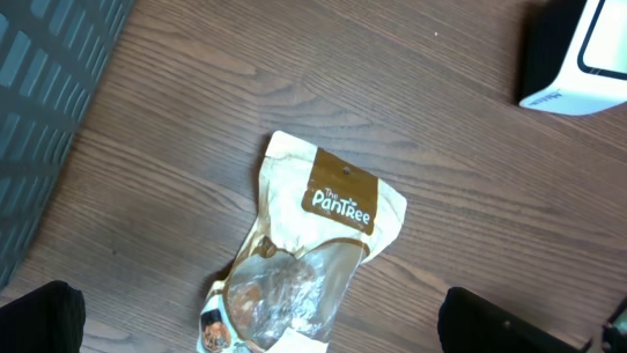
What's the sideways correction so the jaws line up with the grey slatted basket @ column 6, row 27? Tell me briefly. About 11.0 cm left.
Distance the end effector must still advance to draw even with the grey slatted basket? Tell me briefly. About 10.3 cm.
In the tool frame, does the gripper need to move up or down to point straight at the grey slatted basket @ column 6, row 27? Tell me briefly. It's up in the gripper's frame.
